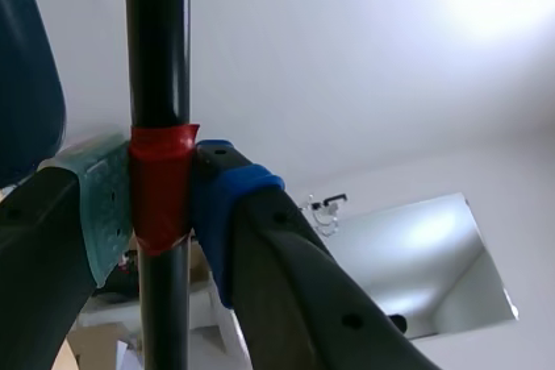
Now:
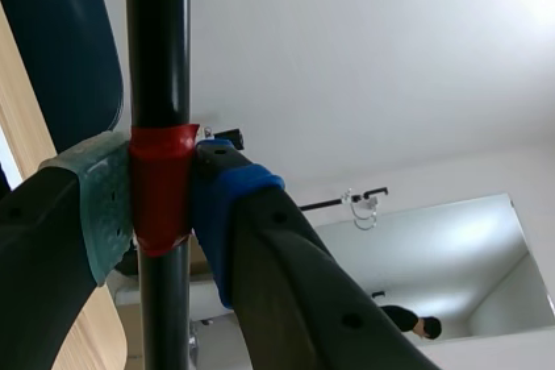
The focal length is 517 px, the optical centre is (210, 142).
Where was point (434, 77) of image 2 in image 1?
[386, 82]
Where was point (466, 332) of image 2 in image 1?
[430, 329]
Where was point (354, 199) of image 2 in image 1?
[314, 207]
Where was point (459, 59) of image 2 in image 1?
[409, 64]
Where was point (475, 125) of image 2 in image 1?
[428, 128]
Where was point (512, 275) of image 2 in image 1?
[470, 271]
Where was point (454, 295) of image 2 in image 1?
[417, 293]
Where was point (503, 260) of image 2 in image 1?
[461, 256]
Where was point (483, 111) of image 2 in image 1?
[435, 113]
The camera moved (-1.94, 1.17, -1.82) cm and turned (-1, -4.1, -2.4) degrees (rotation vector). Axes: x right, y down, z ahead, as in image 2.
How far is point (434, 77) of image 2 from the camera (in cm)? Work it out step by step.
Match in image 1: (386, 82)
Lens distortion: small
Without the rotation = (386, 82) rotated by (1, 4.1, 2.4) degrees = (431, 79)
Shift in x = 431 - 434 = -3 px, too small to triangulate
Depth ≈ 182.2 cm
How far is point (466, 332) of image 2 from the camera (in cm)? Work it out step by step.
Match in image 1: (430, 329)
Lens distortion: small
Without the rotation = (430, 329) rotated by (1, 4.1, 2.4) degrees = (465, 335)
Shift in y = 335 - 332 = 3 px, too small to triangulate
Depth ≈ 260.4 cm
